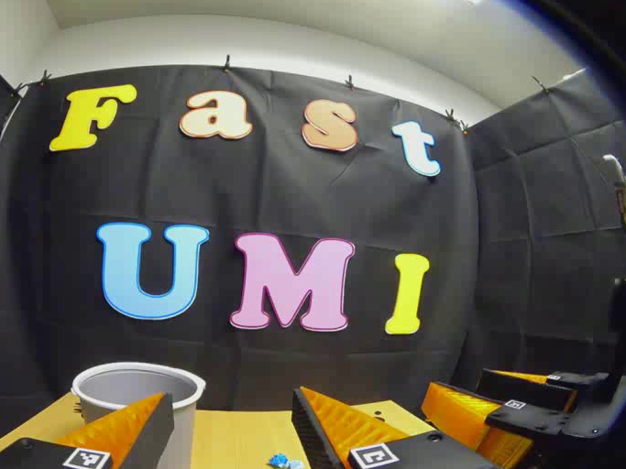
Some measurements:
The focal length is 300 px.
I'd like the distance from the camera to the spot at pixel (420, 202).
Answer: Approximately 36.7 inches
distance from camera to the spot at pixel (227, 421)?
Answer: Approximately 22.5 inches
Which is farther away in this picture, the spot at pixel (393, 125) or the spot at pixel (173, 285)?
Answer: The spot at pixel (393, 125)
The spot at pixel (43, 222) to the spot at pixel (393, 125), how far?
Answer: Approximately 46.5 inches
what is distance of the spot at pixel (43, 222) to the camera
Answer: Approximately 22.0 inches
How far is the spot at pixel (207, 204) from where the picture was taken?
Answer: Approximately 28.6 inches
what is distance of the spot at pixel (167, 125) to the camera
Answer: Approximately 28.5 inches
